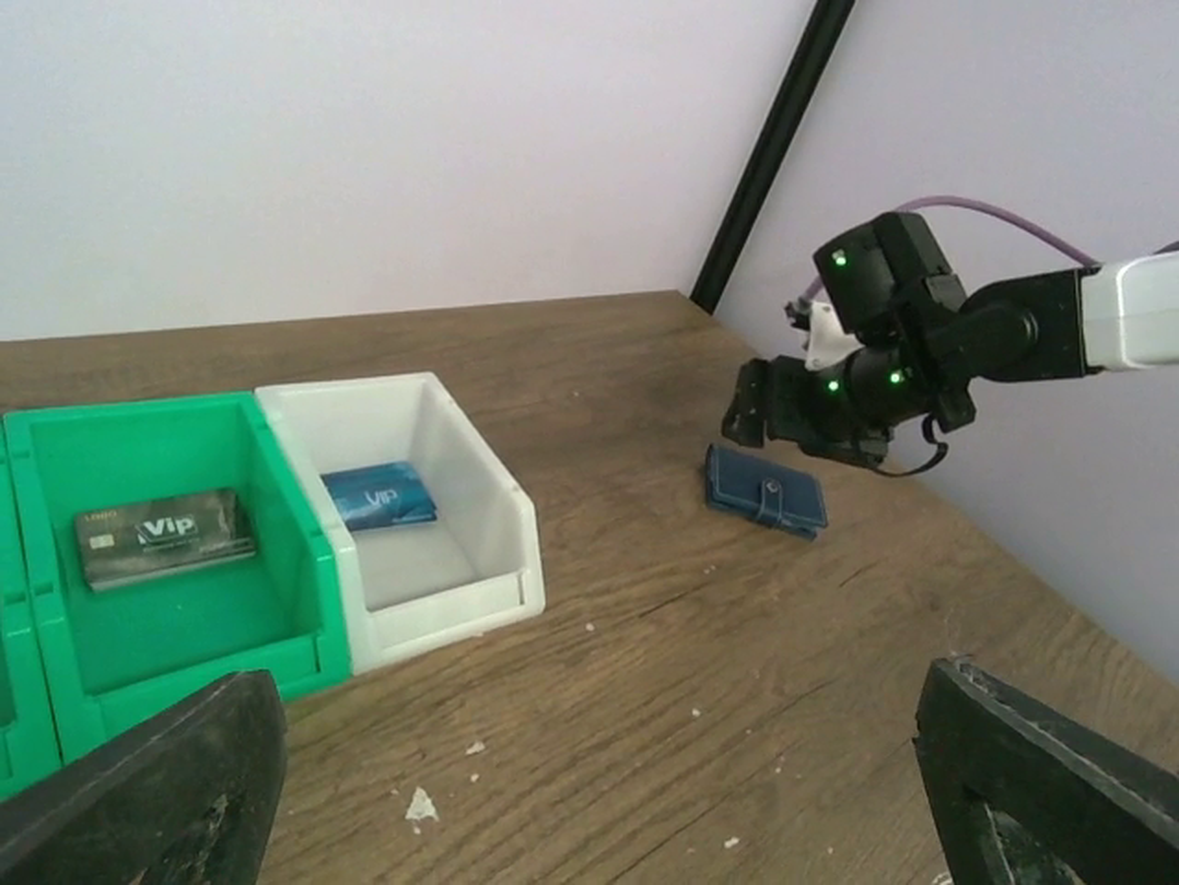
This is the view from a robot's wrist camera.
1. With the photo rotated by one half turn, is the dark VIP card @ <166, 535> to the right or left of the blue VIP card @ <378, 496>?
Right
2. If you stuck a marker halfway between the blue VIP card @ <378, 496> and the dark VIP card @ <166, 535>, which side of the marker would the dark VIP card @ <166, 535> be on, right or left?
Left
